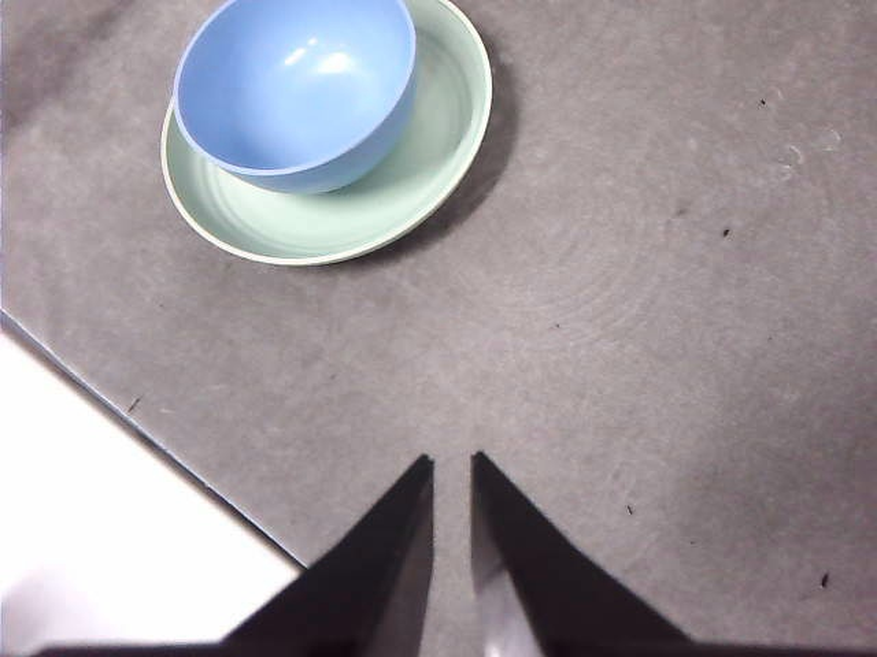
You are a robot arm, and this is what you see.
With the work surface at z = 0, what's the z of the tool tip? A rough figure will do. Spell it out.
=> Eighteen centimetres
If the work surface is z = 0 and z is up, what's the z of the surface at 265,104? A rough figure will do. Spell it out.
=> Two centimetres
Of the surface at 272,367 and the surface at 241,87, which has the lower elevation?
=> The surface at 272,367
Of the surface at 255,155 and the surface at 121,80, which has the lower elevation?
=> The surface at 121,80
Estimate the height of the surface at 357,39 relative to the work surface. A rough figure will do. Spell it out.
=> Three centimetres
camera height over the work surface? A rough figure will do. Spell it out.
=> Thirty centimetres
